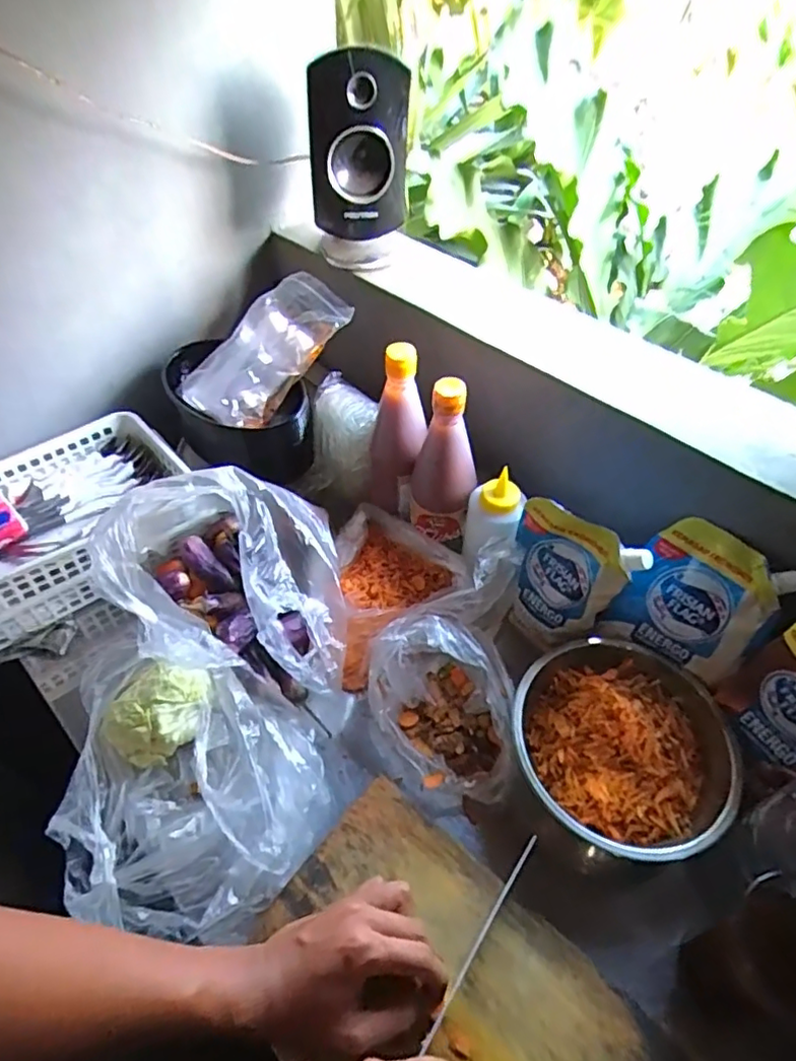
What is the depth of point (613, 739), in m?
0.504
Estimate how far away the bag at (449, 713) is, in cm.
56.2
